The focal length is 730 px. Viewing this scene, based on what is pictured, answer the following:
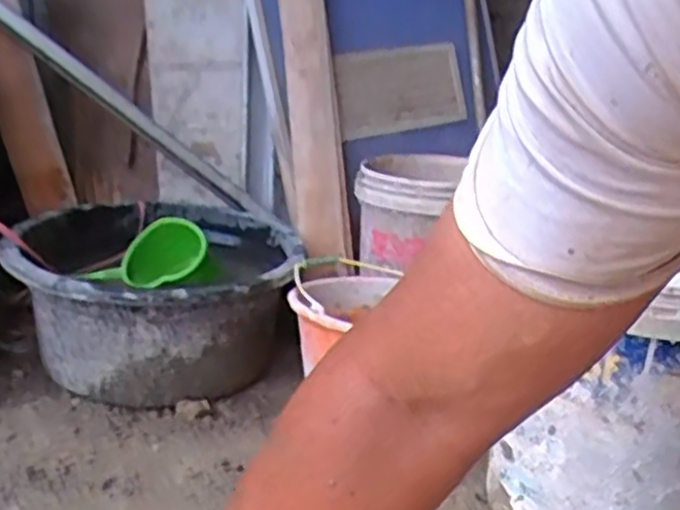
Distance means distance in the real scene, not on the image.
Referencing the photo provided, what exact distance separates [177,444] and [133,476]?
96mm

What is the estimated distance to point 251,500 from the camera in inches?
15.04

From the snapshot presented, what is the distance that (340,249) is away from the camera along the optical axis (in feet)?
4.772

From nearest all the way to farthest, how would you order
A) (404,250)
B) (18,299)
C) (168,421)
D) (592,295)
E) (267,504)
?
1. (592,295)
2. (267,504)
3. (168,421)
4. (404,250)
5. (18,299)

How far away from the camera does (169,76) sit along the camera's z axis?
162.6 cm

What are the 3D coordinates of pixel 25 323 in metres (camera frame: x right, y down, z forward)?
(-0.614, 0.133, 1.416)

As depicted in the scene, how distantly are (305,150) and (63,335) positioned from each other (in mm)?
592

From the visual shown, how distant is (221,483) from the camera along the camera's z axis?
3.271 ft

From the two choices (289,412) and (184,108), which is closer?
(289,412)

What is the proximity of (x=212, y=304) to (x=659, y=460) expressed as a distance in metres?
0.634

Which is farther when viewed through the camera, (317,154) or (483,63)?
(483,63)

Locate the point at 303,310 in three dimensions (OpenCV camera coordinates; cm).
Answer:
(-5.3, 8.0, 104.7)

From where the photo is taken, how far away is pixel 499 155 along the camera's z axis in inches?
12.06

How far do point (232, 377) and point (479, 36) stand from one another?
96.0 cm

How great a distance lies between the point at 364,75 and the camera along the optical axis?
1498 millimetres

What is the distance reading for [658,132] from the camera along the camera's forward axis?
0.826 feet

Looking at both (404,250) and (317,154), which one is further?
(317,154)

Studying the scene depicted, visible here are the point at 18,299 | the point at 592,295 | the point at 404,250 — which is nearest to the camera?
the point at 592,295

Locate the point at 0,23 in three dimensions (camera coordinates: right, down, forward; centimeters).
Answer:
(-55.2, -37.7, 118.5)

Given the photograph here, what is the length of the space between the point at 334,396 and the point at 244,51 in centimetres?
131.3

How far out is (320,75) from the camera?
1.432m

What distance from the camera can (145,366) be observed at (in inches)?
44.90
